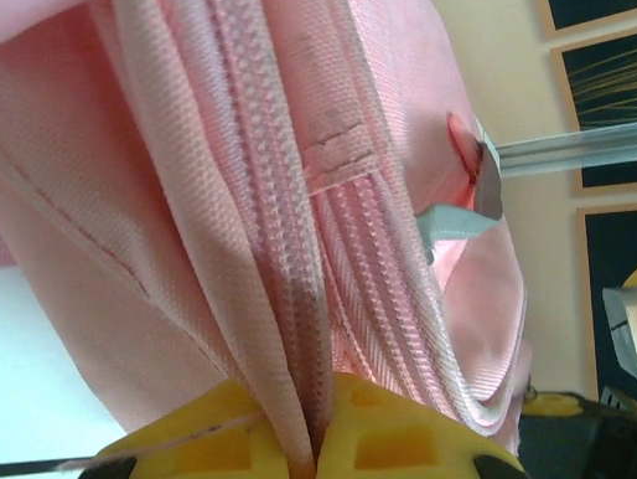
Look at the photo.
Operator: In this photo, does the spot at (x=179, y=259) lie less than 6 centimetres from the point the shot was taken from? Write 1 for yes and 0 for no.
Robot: 0
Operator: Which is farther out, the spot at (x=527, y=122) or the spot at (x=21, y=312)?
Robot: the spot at (x=527, y=122)
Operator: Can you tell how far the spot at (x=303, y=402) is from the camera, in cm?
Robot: 7.4 centimetres
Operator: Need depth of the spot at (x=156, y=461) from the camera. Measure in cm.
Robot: 6.3 centimetres
